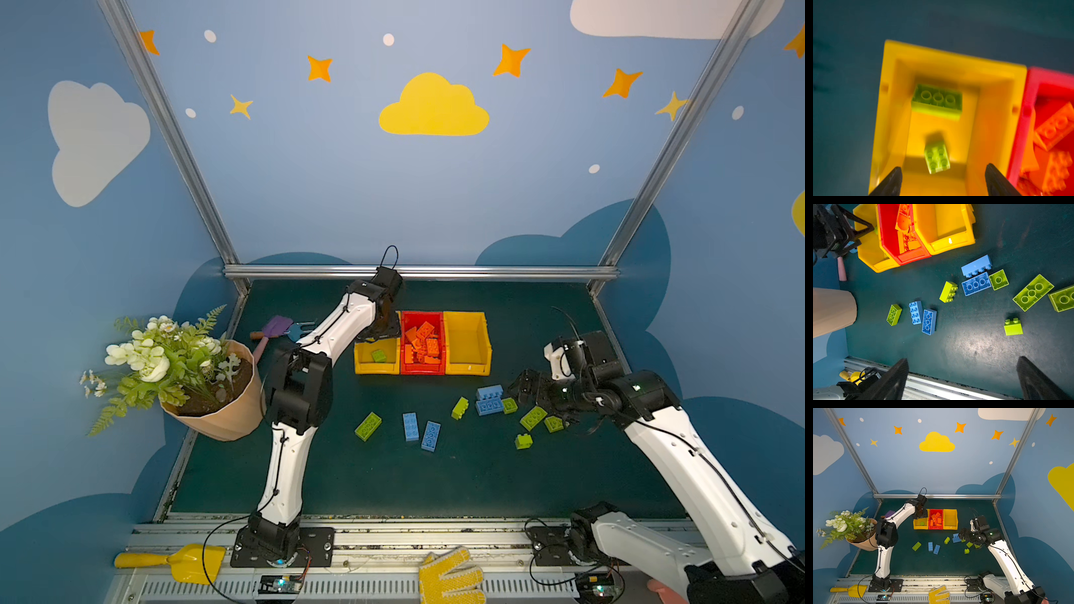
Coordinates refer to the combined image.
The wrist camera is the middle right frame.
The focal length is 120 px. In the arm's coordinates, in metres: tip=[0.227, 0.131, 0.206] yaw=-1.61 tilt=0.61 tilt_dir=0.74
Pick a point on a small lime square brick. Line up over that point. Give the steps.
Small lime square brick: pixel (999, 279)
Spot straight below the gripper: (993, 317)
Offset right in the image ≈ 0.012 m
Offset up in the image ≈ 0.082 m
Image right, in the arm's axes = (cos(yaw), sin(yaw)) = (cos(-1.61), sin(-1.61)) = (-0.039, -0.999)
Image up, in the arm's axes = (-sin(yaw), cos(yaw)) = (0.999, -0.039)
Move = offset right × image right + offset up × image up = 0.012 × (-0.039, -0.999) + 0.082 × (0.999, -0.039) = (0.081, -0.015) m
New position = tip + move = (0.227, 0.131) + (0.081, -0.015) = (0.308, 0.116) m
Distance to move = √(0.081² + (-0.015)²) = 0.082 m
Lined up already (within 0.02 m)? 0.082 ≥ 0.02, so no
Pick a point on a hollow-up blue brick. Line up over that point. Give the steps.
Hollow-up blue brick: pixel (976, 284)
Spot straight below the gripper: (993, 317)
Offset right in the image ≈ -0.037 m
Offset up in the image ≈ 0.075 m
Image right, in the arm's axes = (cos(yaw), sin(yaw)) = (cos(-1.61), sin(-1.61)) = (-0.039, -0.999)
Image up, in the arm's axes = (-sin(yaw), cos(yaw)) = (0.999, -0.039)
Move = offset right × image right + offset up × image up = -0.037 × (-0.039, -0.999) + 0.075 × (0.999, -0.039) = (0.076, 0.034) m
New position = tip + move = (0.227, 0.131) + (0.076, 0.034) = (0.303, 0.165) m
Distance to move = √(0.076² + 0.034²) = 0.083 m
Lined up already (within 0.02 m)? 0.083 ≥ 0.02, so no
